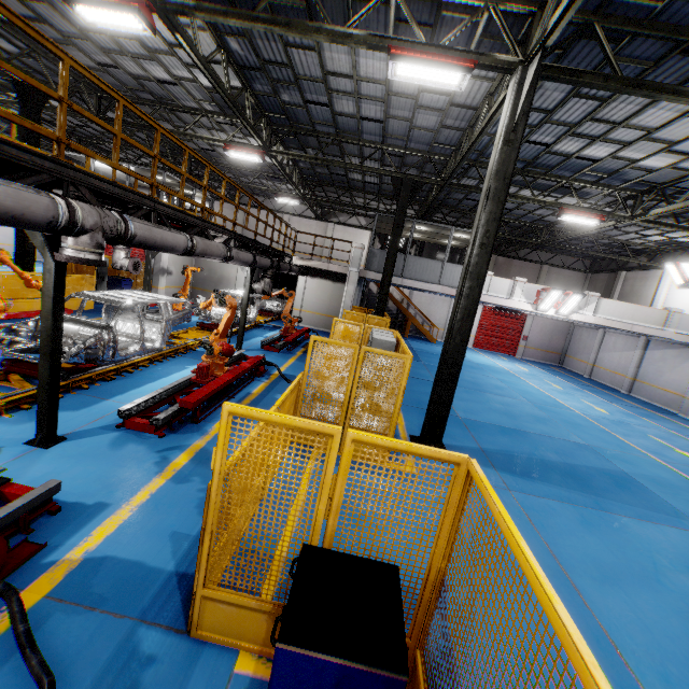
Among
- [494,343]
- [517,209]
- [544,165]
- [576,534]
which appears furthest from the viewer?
[494,343]

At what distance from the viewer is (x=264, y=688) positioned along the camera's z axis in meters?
2.84

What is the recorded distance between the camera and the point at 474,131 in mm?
10164

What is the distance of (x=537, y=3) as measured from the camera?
257 inches

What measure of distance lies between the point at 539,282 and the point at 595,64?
23647 mm

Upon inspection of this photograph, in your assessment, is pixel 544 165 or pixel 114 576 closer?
pixel 114 576

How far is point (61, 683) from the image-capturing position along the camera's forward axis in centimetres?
262

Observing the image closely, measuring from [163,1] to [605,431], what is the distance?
17.5m

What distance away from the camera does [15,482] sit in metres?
4.20

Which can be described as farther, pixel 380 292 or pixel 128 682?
pixel 380 292

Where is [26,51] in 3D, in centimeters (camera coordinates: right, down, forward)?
(-1079, -995, 1168)

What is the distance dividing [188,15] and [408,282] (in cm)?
1344

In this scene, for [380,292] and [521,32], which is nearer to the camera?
[521,32]

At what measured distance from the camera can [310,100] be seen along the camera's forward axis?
11.9 m

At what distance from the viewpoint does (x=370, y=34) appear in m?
6.80

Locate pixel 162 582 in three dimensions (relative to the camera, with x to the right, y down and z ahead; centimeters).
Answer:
(-188, 246, 356)

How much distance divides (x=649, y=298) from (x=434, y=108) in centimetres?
2050

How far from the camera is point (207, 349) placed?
8.78m

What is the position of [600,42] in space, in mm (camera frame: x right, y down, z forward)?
(4879, -5763, 6574)

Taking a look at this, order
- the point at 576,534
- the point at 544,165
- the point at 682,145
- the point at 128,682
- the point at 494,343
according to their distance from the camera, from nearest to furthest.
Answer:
1. the point at 128,682
2. the point at 576,534
3. the point at 682,145
4. the point at 544,165
5. the point at 494,343

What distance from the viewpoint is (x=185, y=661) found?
2920 millimetres

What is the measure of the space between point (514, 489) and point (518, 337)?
26.0m

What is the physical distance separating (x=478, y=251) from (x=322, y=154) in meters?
12.6
